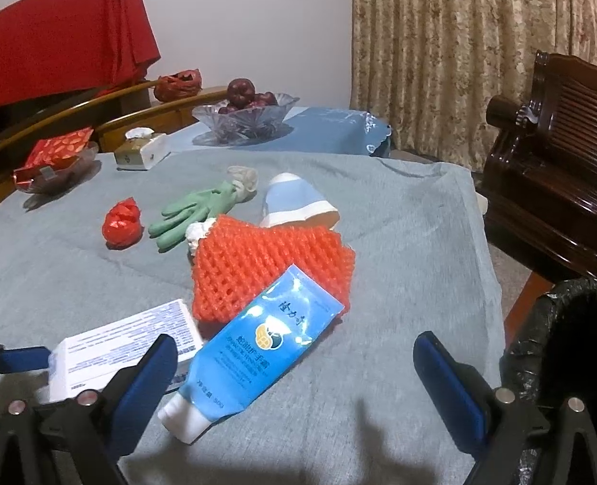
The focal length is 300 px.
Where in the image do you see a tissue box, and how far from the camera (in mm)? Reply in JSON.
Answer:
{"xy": [139, 149], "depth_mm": 542}

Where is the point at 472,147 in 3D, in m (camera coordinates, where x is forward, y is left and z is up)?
(1.760, -1.242, 0.691)

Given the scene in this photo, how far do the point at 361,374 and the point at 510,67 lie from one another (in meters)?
2.085

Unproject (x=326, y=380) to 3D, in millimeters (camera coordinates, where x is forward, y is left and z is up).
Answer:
(179, -19, -91)

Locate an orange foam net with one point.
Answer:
(271, 260)

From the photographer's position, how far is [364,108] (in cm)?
236.0

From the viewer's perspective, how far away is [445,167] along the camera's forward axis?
1.291 feet

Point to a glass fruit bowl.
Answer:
[243, 116]

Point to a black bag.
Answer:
(592,355)

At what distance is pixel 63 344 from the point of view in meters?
0.158

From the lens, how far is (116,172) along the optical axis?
59.0 centimetres

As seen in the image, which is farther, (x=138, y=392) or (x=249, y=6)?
(x=249, y=6)

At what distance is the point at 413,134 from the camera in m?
2.094

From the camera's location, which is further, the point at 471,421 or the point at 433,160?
the point at 433,160

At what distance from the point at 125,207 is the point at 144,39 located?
123.2 centimetres

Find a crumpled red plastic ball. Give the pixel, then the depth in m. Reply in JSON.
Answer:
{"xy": [121, 224], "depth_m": 0.317}

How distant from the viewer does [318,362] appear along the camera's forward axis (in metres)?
0.191

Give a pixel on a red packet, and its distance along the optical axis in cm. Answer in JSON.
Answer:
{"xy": [54, 155], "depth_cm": 51.6}

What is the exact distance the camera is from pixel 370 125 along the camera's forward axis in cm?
92.5

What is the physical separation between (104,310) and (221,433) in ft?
0.583

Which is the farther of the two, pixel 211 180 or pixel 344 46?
pixel 344 46

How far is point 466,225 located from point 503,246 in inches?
44.11

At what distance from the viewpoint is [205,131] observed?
825 millimetres
